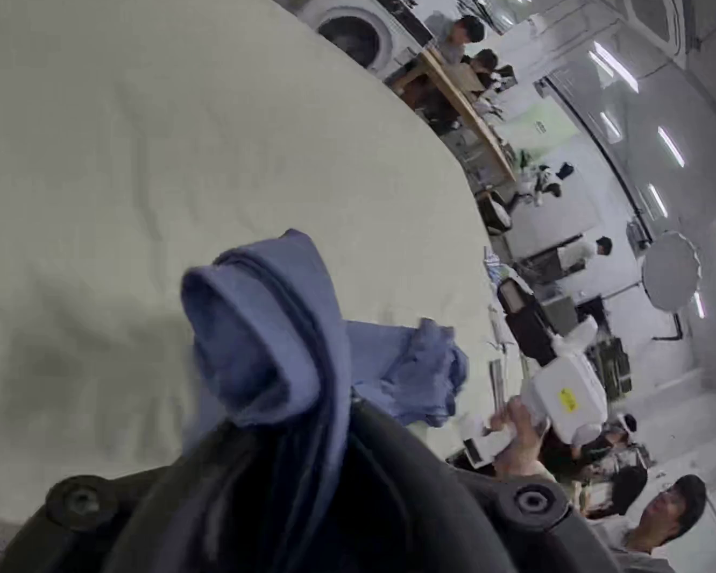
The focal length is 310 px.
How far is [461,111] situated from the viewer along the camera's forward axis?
1612mm

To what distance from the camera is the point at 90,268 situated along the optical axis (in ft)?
0.54

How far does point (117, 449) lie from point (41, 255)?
149mm

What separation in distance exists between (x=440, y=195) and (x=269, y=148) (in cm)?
65.2

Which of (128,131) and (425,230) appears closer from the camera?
(128,131)

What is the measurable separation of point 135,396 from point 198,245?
0.469 feet

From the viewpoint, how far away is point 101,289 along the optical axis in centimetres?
17.0

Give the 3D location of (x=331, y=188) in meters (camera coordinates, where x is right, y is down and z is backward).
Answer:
(-0.038, -0.148, -0.443)

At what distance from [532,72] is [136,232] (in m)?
7.68

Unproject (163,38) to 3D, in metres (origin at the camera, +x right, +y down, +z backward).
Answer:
(-0.253, -0.335, -0.260)

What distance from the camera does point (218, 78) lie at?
12.76 inches

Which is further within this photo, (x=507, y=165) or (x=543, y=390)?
(x=507, y=165)

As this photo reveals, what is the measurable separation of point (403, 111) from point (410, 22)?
1.936 feet

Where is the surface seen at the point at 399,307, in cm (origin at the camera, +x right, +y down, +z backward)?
(6.7, 3.4, -48.5)

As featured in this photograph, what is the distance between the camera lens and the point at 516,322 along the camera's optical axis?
36.0cm

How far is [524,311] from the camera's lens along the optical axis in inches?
13.98

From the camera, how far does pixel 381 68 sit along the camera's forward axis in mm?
1301

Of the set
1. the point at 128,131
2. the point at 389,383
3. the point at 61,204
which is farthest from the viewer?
the point at 389,383

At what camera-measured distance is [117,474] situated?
143 millimetres

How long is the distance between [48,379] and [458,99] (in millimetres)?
1964

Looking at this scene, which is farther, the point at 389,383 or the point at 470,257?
the point at 470,257

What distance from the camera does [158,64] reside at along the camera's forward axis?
24.7 cm

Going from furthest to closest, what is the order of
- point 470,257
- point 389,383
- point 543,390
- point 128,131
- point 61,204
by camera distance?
point 470,257 > point 389,383 > point 543,390 > point 128,131 > point 61,204
